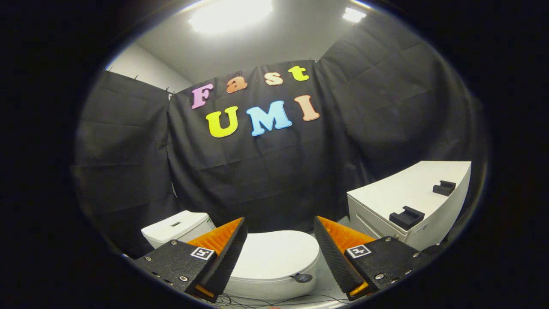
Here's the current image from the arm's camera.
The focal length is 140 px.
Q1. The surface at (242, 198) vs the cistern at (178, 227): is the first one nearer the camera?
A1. No.

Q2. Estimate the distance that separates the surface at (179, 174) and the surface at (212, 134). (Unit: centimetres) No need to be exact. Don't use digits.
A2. Fifty-three centimetres.

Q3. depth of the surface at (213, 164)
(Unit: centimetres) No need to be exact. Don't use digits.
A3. One hundred twelve centimetres.

